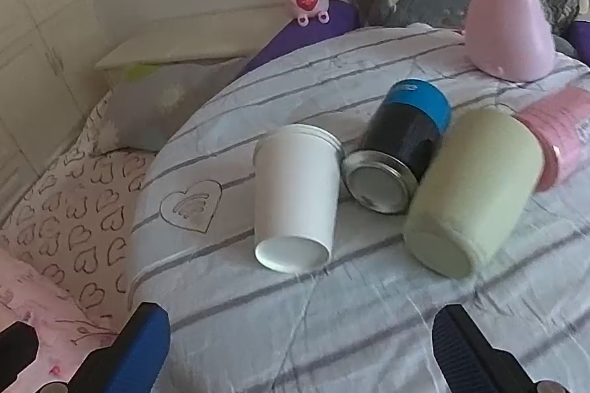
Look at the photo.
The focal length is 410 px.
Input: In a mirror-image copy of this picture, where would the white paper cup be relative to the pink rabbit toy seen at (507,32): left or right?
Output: Right
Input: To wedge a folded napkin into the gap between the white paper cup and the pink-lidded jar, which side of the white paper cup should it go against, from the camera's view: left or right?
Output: Right
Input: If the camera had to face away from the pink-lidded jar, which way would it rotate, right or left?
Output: Left
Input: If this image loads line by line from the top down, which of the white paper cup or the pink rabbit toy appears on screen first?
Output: The pink rabbit toy
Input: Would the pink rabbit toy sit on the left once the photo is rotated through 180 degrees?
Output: Yes
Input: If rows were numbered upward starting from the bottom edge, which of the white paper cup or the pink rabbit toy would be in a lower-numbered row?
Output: The white paper cup
